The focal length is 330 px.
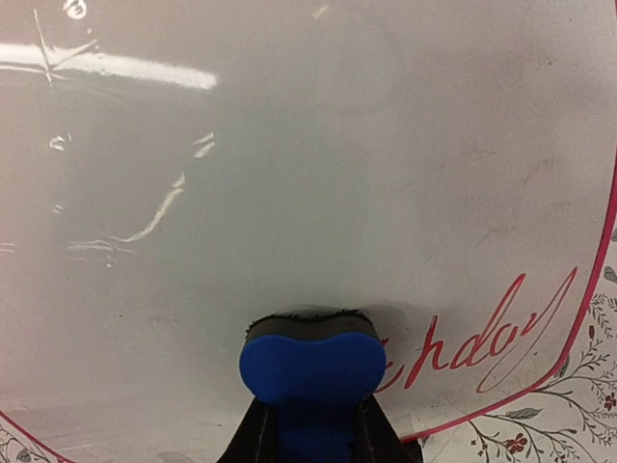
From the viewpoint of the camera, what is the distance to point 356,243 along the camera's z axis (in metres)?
0.083

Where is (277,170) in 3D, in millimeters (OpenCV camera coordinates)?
(-8, -14, 74)

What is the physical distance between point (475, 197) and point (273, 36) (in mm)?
64

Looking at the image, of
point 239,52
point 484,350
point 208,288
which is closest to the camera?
point 239,52

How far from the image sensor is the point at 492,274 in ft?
0.307

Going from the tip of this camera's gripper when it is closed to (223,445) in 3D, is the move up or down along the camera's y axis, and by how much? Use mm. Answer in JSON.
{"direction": "down", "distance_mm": 52}

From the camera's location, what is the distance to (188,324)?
0.092 m

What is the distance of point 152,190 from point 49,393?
0.418ft

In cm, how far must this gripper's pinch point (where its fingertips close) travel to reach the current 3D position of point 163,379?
5.6

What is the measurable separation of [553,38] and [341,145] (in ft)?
0.222

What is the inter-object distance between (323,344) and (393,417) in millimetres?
87

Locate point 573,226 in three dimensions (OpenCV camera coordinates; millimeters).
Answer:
(92, -1, 89)

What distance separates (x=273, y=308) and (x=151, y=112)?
0.060 meters

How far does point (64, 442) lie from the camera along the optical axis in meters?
0.134

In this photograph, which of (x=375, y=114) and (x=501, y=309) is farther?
(x=501, y=309)

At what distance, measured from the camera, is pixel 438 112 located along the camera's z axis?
0.070 metres

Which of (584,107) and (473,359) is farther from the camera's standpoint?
(473,359)

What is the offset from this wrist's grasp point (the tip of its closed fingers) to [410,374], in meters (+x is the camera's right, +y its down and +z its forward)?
(0.037, 0.003, 0.021)

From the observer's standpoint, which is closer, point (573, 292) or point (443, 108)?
point (443, 108)

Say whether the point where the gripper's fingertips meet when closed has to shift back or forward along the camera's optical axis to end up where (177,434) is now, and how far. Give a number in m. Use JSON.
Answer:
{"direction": "forward", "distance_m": 0.032}

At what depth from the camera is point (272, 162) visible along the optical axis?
0.240 ft

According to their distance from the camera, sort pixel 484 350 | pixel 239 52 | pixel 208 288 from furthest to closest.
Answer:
1. pixel 484 350
2. pixel 208 288
3. pixel 239 52

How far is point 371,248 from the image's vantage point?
3.32 inches

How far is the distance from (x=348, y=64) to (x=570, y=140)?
7.1 centimetres

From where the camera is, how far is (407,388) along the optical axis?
0.119 m

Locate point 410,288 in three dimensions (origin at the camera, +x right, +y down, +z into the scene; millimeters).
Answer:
(29, 17, 92)

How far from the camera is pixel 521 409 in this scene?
164 millimetres
